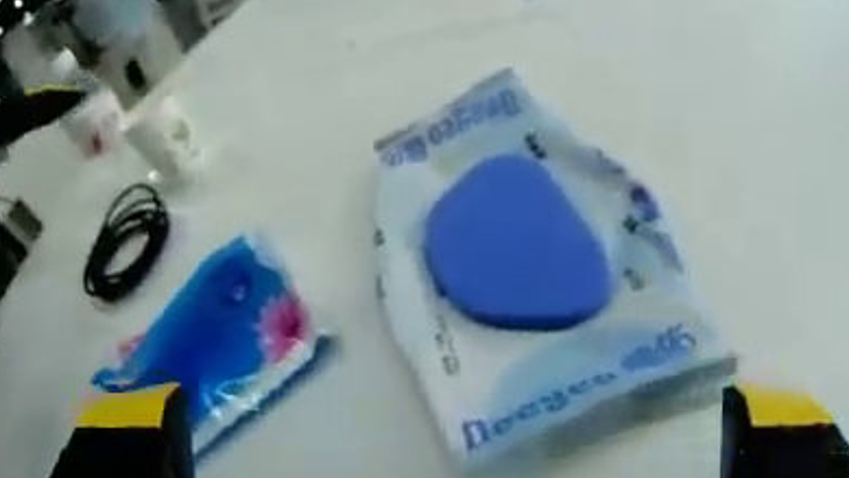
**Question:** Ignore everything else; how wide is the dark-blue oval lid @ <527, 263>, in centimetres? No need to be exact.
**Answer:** 7

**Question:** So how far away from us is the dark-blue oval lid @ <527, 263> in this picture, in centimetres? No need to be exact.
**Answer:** 19

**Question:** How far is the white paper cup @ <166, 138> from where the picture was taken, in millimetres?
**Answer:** 362

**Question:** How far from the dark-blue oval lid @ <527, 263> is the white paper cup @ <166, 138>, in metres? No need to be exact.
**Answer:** 0.34

